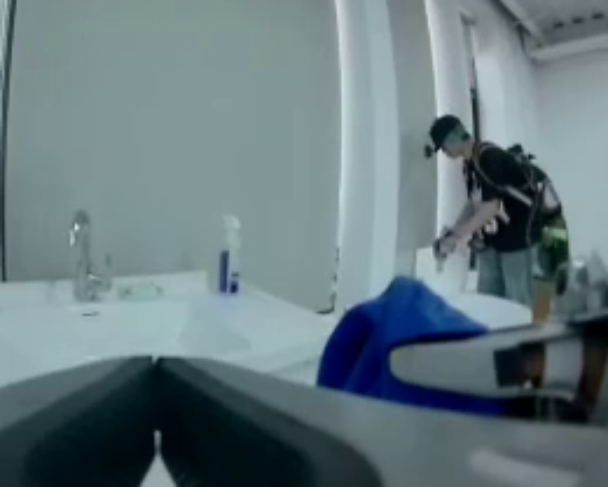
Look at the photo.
How far is pixel 321,221 from where the picture was taken in cm? No need to be exact. Just the number.
Answer: 176
How far from the camera would you say pixel 337,204 is in cm? No need to be exact. Just the number.
Answer: 182
Tell me the distance from the camera to pixel 61,12. Give it in cm. No need to be exact. Just the number.
Answer: 79
From the camera, how far is pixel 1,29 in cm? No need to be exact. Just the number.
Answer: 61
